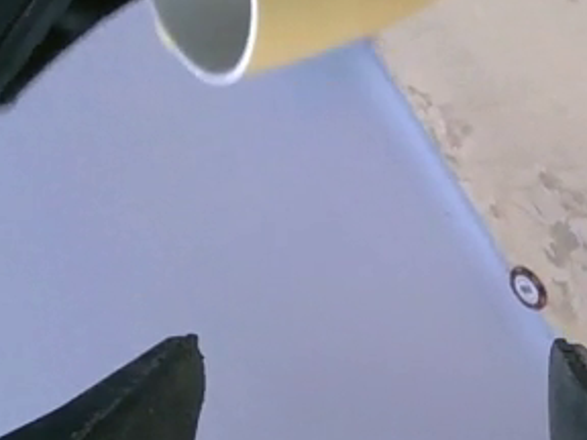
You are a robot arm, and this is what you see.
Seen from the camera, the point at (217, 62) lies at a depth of 29 centimetres.
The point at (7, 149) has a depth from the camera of 67 centimetres.
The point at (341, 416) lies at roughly 68 centimetres from the camera.
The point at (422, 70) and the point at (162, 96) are 21 centimetres apart.
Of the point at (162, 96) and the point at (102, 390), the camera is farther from the point at (162, 96).
